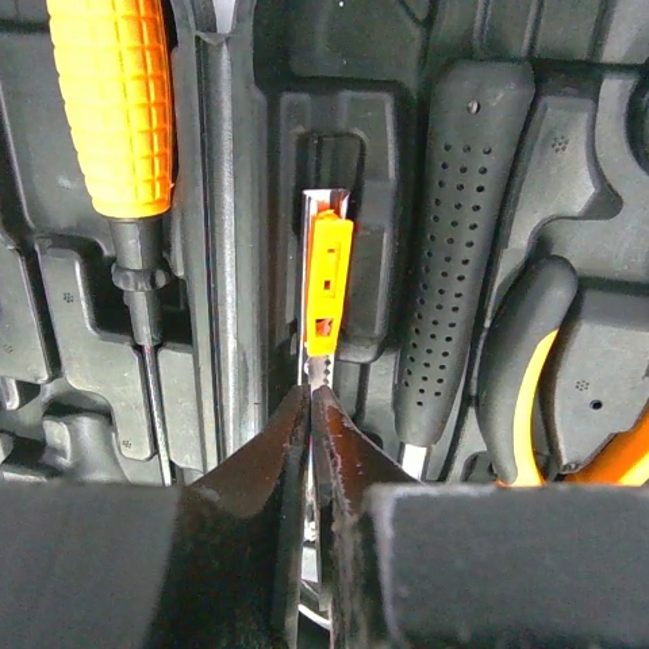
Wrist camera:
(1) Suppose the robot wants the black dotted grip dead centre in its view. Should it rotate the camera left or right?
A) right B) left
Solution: A
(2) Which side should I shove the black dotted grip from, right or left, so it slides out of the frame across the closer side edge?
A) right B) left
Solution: B
